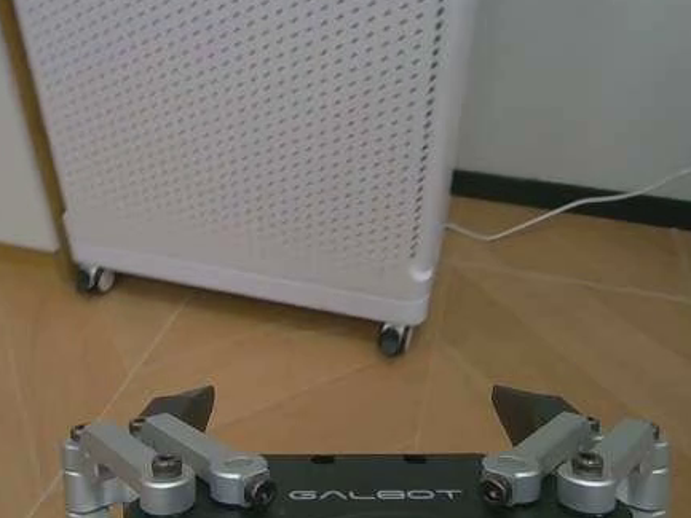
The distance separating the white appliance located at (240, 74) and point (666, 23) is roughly 73.6 centimetres.
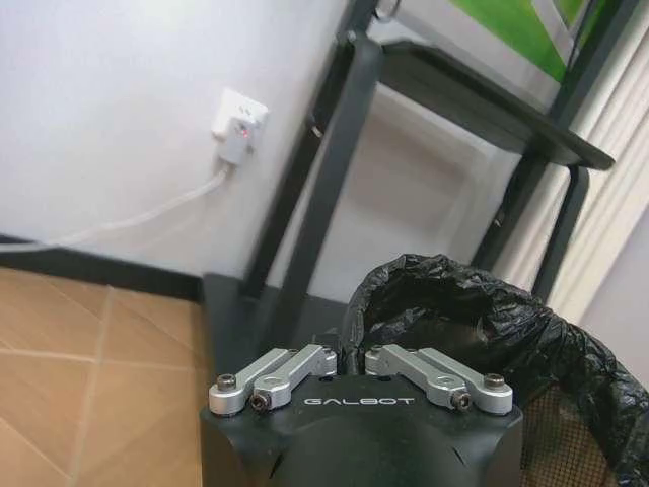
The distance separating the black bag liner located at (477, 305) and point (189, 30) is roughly 66.8 centimetres.
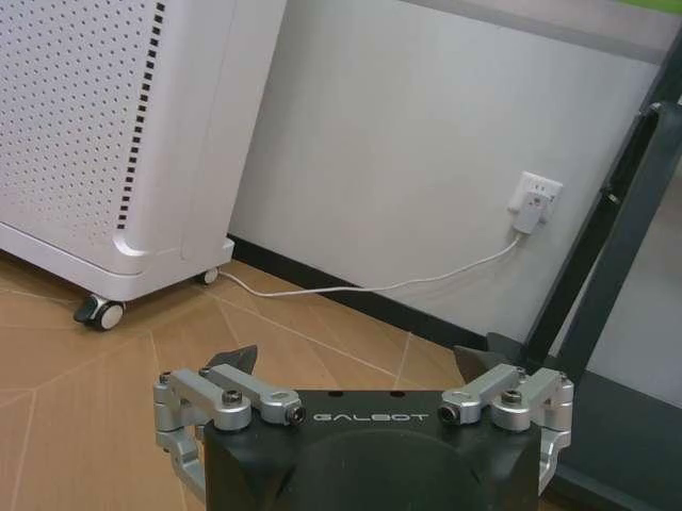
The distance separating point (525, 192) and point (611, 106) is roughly 22.2 centimetres.
